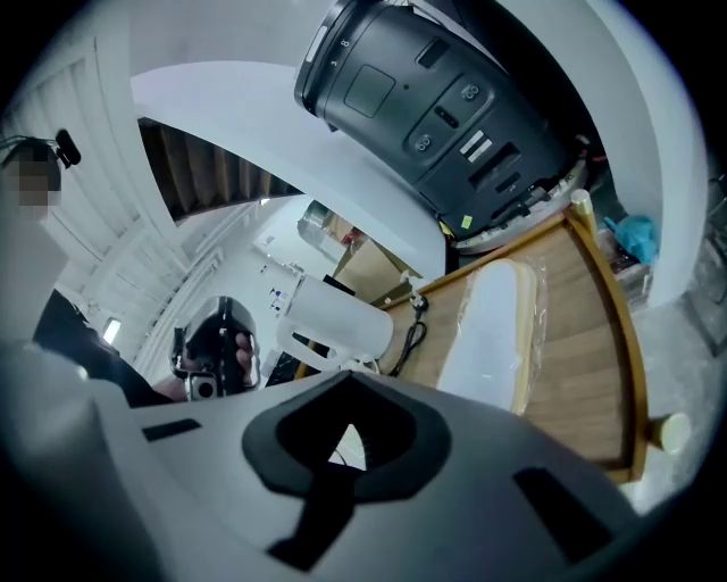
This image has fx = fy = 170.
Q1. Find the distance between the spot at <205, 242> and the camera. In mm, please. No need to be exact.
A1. 2172

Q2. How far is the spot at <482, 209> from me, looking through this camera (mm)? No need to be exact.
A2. 537

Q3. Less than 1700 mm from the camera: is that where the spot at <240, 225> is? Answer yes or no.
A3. no

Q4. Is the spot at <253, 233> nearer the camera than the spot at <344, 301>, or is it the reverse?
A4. spot at <344, 301>

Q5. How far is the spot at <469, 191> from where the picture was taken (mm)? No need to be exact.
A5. 510

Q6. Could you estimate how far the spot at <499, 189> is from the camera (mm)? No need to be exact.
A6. 452

